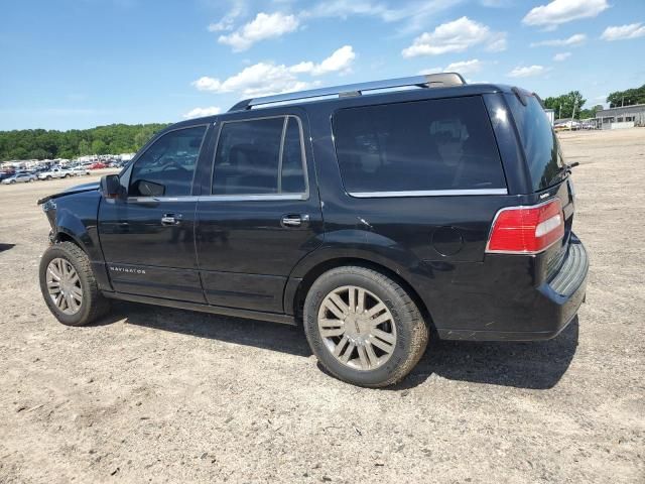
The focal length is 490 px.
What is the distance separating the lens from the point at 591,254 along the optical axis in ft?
20.3

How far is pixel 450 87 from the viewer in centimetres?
290

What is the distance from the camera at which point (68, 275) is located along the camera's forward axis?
4730mm

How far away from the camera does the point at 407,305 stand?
3002mm

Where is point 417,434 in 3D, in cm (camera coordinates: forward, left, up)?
(271, -53, -107)

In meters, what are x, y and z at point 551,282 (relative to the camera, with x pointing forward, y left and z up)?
(2.86, -1.34, -0.24)

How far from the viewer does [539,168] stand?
113 inches

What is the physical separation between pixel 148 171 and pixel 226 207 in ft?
3.39

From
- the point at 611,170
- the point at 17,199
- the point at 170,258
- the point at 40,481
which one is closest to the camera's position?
the point at 40,481

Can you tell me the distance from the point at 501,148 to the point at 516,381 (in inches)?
60.9

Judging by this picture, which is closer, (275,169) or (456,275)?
(456,275)

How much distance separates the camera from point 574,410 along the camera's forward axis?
2816 millimetres

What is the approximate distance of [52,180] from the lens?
5881cm

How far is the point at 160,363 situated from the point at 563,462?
2.86 meters

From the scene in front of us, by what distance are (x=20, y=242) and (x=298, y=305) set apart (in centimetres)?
909

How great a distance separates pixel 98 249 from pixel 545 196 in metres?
3.71

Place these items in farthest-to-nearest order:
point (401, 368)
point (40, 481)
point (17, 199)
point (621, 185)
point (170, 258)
1. point (17, 199)
2. point (621, 185)
3. point (170, 258)
4. point (401, 368)
5. point (40, 481)

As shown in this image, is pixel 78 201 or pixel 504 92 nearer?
pixel 504 92

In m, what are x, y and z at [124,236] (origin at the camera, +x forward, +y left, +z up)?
(4.22, 1.71, 0.05)

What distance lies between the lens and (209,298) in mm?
3865

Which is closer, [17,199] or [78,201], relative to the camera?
[78,201]

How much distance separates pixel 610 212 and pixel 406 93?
7786 mm

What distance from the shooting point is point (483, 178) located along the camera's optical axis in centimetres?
273
